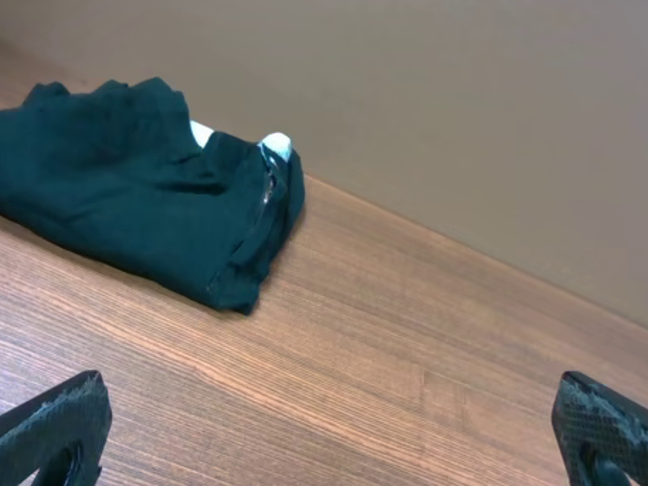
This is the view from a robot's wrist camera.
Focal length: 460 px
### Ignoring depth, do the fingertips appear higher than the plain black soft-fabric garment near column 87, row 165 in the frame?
no

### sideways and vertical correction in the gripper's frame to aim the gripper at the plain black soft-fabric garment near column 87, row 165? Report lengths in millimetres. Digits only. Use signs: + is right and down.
-206, 45

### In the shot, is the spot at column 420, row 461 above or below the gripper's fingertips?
below

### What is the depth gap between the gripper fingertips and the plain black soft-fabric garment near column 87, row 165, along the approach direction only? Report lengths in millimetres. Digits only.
294

